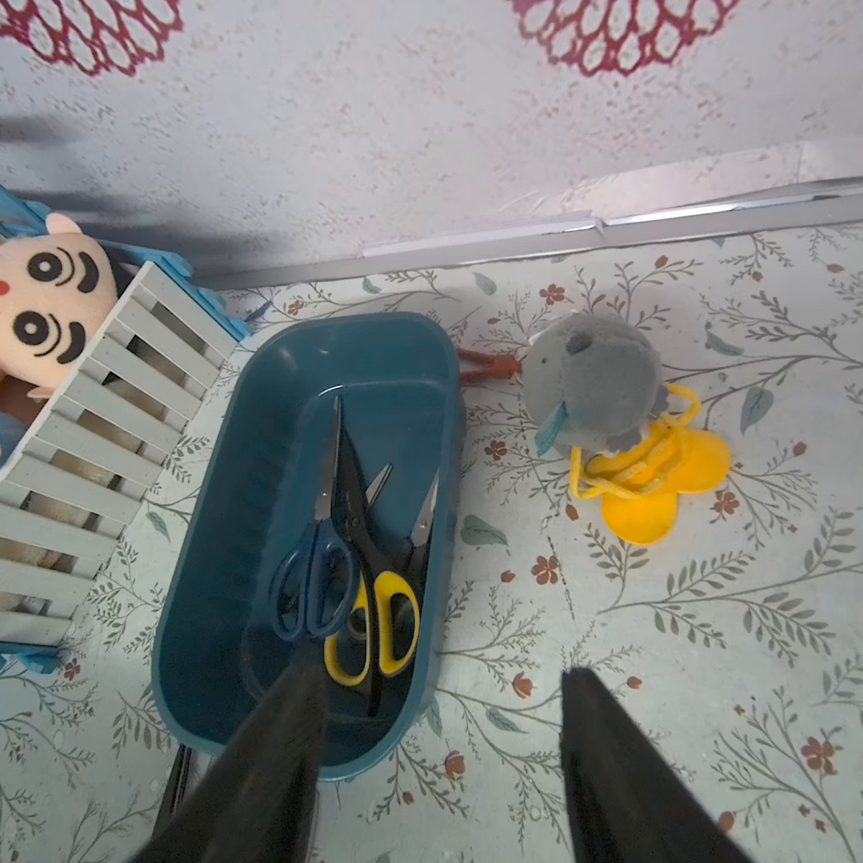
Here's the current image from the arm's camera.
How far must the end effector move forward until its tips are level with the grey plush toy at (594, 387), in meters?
0.175 meters
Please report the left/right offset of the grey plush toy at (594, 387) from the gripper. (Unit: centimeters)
8.1 centimeters right
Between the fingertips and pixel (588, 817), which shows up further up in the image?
the fingertips
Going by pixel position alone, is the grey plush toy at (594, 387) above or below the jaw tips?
above
